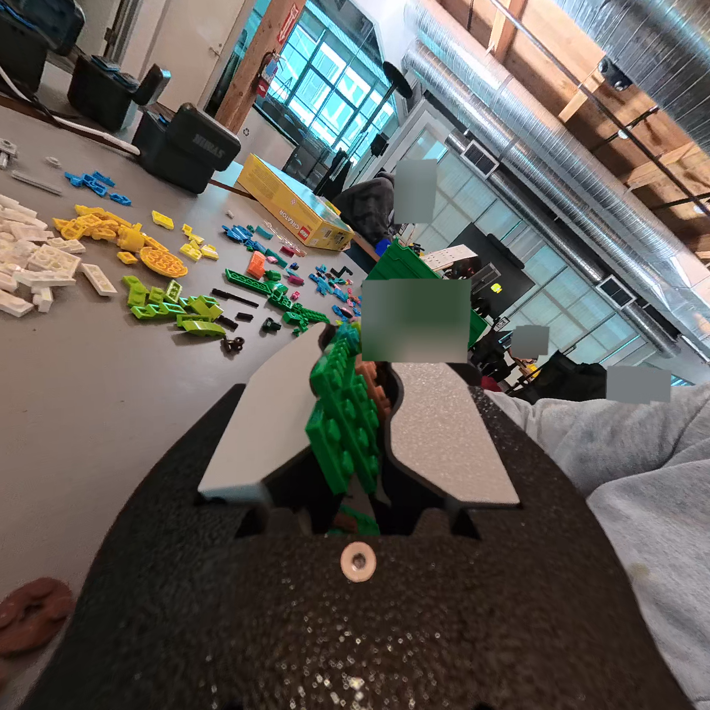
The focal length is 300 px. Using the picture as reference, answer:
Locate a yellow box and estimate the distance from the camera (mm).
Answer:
(291, 208), 581 mm

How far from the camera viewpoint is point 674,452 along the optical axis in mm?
270

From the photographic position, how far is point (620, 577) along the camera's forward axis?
0.168 ft

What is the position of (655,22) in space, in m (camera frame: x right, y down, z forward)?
(1.760, -1.949, 1.747)

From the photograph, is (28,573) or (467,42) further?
(467,42)

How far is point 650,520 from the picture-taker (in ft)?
0.753

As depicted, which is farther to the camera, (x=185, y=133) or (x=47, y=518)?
(x=185, y=133)

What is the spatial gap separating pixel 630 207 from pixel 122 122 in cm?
519.4

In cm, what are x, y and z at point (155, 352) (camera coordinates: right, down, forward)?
(-11.5, -0.1, 17.2)

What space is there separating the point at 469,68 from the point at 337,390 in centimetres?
542.1

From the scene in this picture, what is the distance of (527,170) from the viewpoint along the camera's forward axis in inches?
175.38

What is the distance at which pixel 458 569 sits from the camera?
49 millimetres

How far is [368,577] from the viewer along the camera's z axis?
0.159 feet

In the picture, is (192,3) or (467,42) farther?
(467,42)

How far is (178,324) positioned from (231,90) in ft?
12.865

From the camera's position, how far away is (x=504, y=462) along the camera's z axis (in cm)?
7.0

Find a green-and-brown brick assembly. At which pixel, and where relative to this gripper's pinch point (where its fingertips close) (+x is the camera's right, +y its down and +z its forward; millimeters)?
(346, 419), offset (-3, 26, -70)

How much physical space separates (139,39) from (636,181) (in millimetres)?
5876

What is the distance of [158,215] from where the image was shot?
27.8cm
